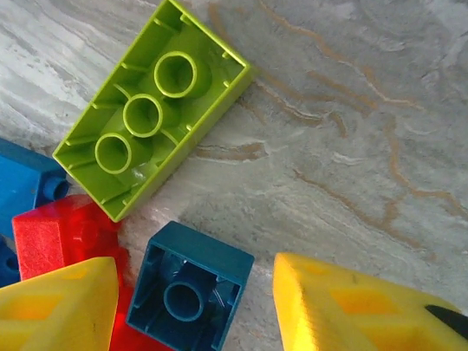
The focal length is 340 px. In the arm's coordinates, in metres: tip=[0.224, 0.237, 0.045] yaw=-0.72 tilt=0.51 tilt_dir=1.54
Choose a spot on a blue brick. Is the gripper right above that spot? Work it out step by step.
Blue brick: at (193, 276)
Spot straight below the gripper: (208, 254)
Gap right in the image ≈ -0.004 m
Gap up in the image ≈ -0.008 m
Image right, in the arm's axes = (cos(yaw), sin(yaw)) = (cos(-0.72), sin(-0.72)) = (0.752, -0.659)
Image up, in the arm's axes = (-sin(yaw), cos(yaw)) = (0.659, 0.752)
Move = gap right × image right + gap up × image up = -0.004 × (0.752, -0.659) + (-0.008) × (0.659, 0.752) = (-0.008, -0.003) m
New position = tip + move = (0.224, 0.237) + (-0.008, -0.003) = (0.216, 0.234) m
Length of the move = √((-0.008)² + (-0.003)²) = 0.009 m
Lined up (within 0.02 m)? 0.009 < 0.02, so yes
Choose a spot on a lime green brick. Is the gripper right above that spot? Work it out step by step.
Lime green brick: at (179, 77)
Spot straight below the gripper: (208, 254)
Gap right in the image ≈ -0.009 m
Gap up in the image ≈ 0.056 m
Image right, in the arm's axes = (cos(yaw), sin(yaw)) = (cos(-0.72), sin(-0.72)) = (0.752, -0.659)
Image up, in the arm's axes = (-sin(yaw), cos(yaw)) = (0.659, 0.752)
Move = gap right × image right + gap up × image up = -0.009 × (0.752, -0.659) + 0.056 × (0.659, 0.752) = (0.030, 0.048) m
New position = tip + move = (0.224, 0.237) + (0.030, 0.048) = (0.254, 0.285) m
Length of the move = √(0.030² + 0.048²) = 0.057 m
Lined up (within 0.02 m)? 0.057 ≥ 0.02, so no
